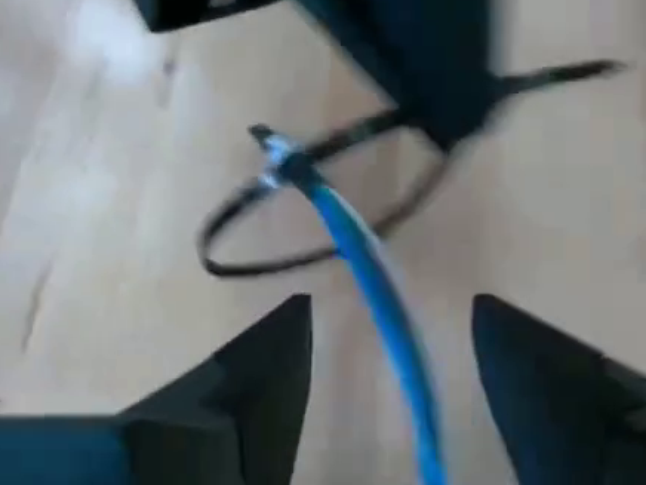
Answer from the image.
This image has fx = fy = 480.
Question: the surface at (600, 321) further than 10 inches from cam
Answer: no

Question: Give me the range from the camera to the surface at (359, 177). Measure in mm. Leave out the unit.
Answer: 199

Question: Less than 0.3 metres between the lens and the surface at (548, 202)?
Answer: yes

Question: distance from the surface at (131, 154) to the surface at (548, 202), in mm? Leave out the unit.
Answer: 195

